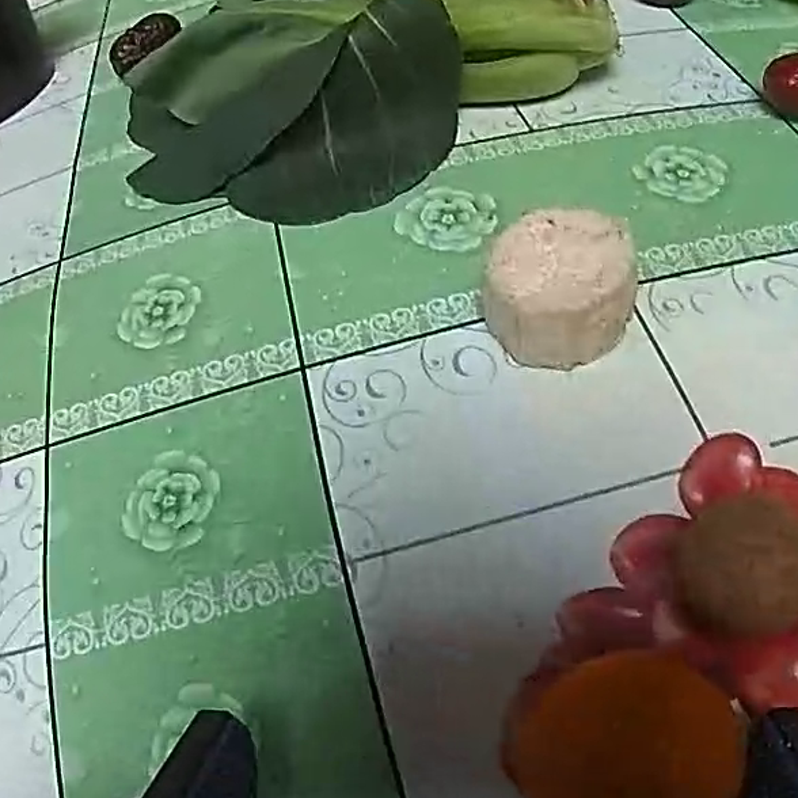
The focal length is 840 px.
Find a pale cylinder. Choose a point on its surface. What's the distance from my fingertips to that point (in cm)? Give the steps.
Where the fingertips would meet: pixel (496, 719), depth: about 13.1 cm
Pale cylinder: pixel (559, 287), depth: about 14.5 cm
Ahead = object depth - fingertip depth = 14.5 - 13.1 = 1.4 cm
Right of the fingertips: about 1.1 cm
Down from the fingertips: about -7.3 cm
Straight-line distance = sqrt(ahead^2 + right^2 + down^2) = sqrt(1.4^2 + 1.1^2 + (-7.3)^2) = 7.5 cm
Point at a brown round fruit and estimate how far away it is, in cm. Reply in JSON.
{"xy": [749, 565], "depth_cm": 11.6}
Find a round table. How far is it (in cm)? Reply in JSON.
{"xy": [213, 453], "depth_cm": 15.4}
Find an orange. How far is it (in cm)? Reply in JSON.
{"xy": [627, 762], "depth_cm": 9.9}
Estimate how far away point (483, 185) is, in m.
0.189
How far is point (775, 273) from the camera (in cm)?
17.0
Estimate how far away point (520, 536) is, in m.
0.142
